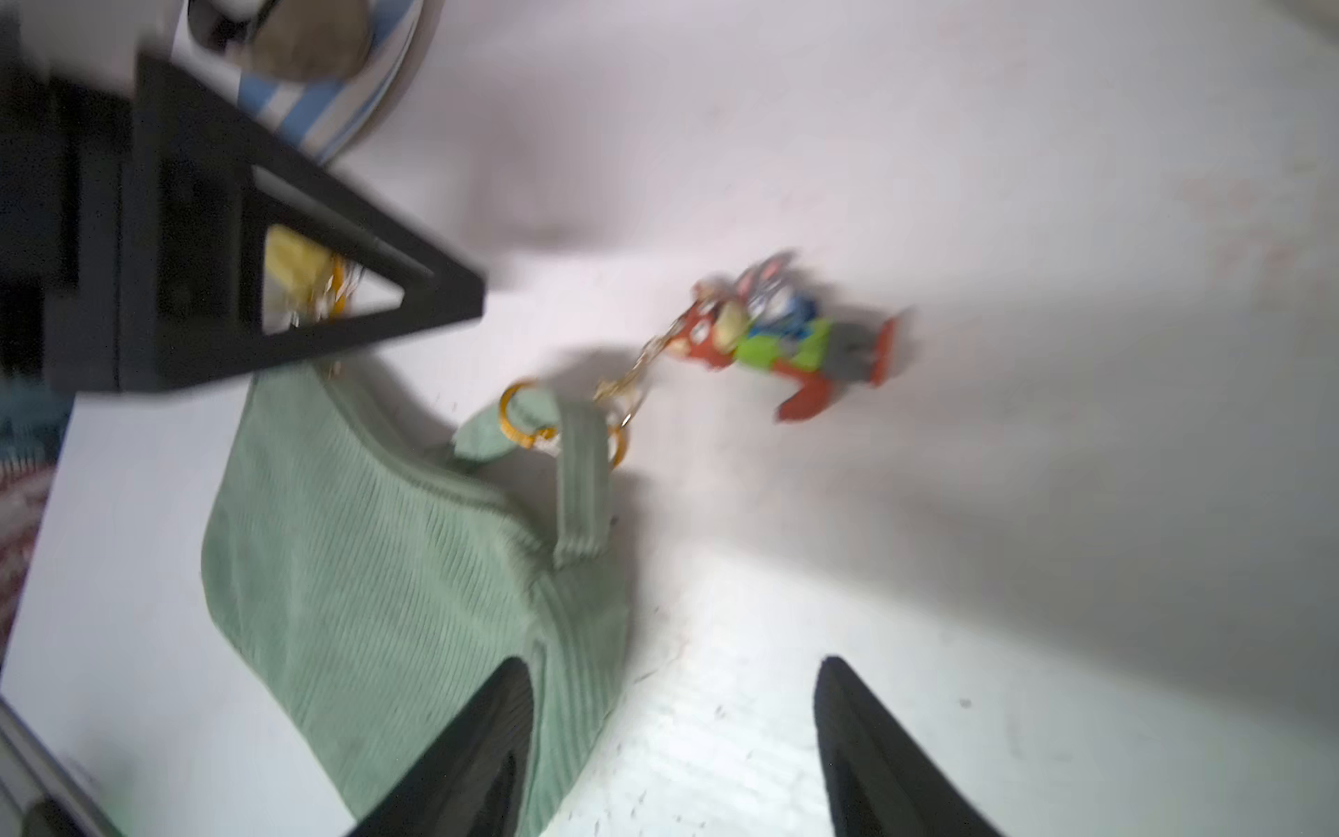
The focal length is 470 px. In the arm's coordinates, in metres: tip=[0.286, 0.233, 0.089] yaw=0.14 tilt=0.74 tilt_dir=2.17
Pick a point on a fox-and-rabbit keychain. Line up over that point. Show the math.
Fox-and-rabbit keychain: pixel (750, 321)
Spot straight below the gripper: (758, 608)
Gap right in the image ≈ 0.002 m
Gap up in the image ≈ 0.095 m
Image right, in the arm's axes = (cos(yaw), sin(yaw)) = (cos(0.14), sin(0.14)) = (0.990, 0.140)
Image up, in the arm's axes = (-sin(yaw), cos(yaw)) = (-0.140, 0.990)
Move = gap right × image right + gap up × image up = 0.002 × (0.990, 0.140) + 0.095 × (-0.140, 0.990) = (-0.011, 0.094) m
Goal = tip + move = (0.286, 0.233) + (-0.011, 0.094) = (0.275, 0.327) m
Length of the move = √((-0.011)² + 0.094²) = 0.095 m
Lined up before the move (within 0.02 m)? 0.095 ≥ 0.02, so no
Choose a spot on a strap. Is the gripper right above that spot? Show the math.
Strap: pixel (481, 443)
Spot straight below the gripper: (758, 608)
Gap right in the image ≈ -0.127 m
Gap up in the image ≈ 0.059 m
Image right, in the arm's axes = (cos(yaw), sin(yaw)) = (cos(0.14), sin(0.14)) = (0.990, 0.140)
Image up, in the arm's axes = (-sin(yaw), cos(yaw)) = (-0.140, 0.990)
Move = gap right × image right + gap up × image up = -0.127 × (0.990, 0.140) + 0.059 × (-0.140, 0.990) = (-0.134, 0.041) m
Goal = tip + move = (0.286, 0.233) + (-0.134, 0.041) = (0.152, 0.274) m
Length of the move = √((-0.134)² + 0.041²) = 0.140 m
Lined up (within 0.02 m)? 0.140 ≥ 0.02, so no
